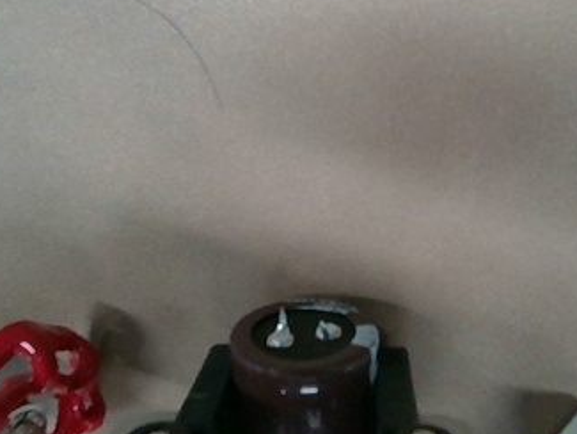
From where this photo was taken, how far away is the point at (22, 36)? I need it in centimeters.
Depth: 16.0 cm.
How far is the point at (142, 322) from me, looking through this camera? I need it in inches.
Depth: 6.9 in.
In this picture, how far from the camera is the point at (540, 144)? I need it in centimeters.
14.2 cm from the camera.
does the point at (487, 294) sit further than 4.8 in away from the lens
Yes
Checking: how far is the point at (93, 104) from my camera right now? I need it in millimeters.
161 mm from the camera.
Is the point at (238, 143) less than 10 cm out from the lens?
No
